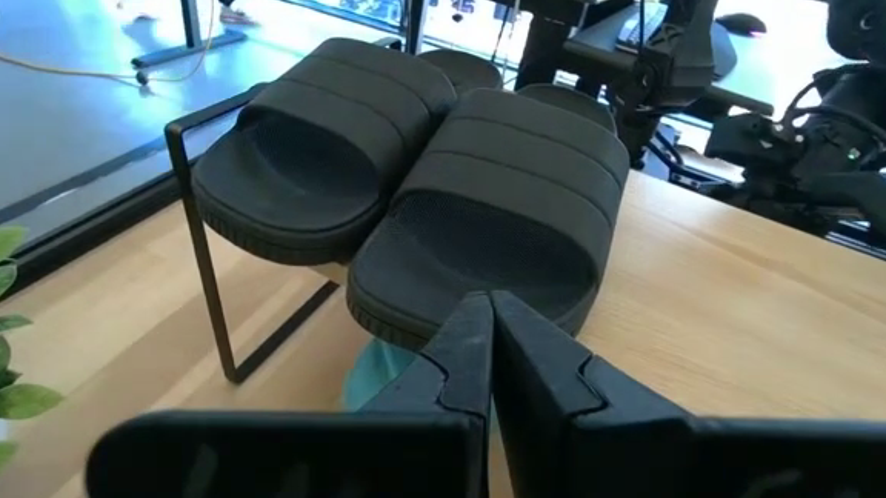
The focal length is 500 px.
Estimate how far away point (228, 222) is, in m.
0.203
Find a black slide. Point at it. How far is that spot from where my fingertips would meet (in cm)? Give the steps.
Where the fingertips would meet: at (478, 319), depth ≈ 11.0 cm
Black slide: at (497, 225), depth ≈ 20.5 cm
Forward = object depth - fingertip depth = 20.5 - 11.0 = 9.5 cm
Right of the fingertips ≈ 1.7 cm
Down from the fingertips ≈ -2.2 cm
Straight-line distance = √(forward² + right² + down²) = √(9.5² + 1.7² + (-2.2)²) = 9.9 cm
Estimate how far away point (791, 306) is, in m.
0.250
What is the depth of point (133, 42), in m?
3.056
